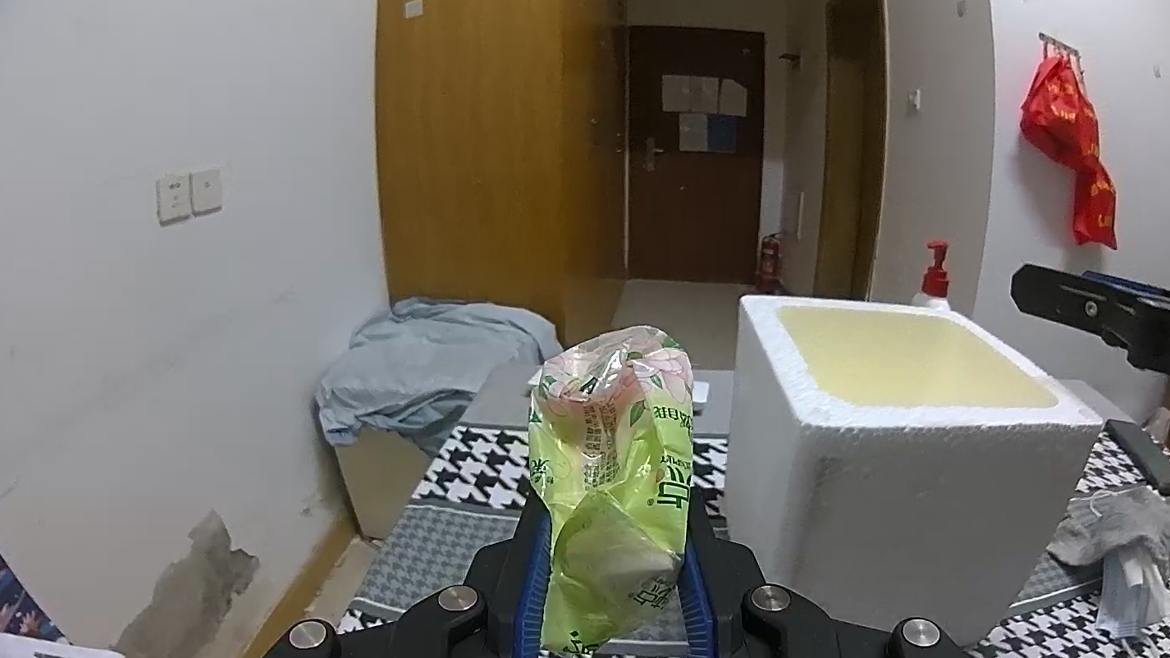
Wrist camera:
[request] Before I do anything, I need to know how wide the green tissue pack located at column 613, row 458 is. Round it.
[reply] about 4 centimetres
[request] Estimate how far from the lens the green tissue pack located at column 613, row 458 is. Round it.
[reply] about 12 centimetres
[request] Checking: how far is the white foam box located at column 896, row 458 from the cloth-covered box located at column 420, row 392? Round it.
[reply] about 108 centimetres
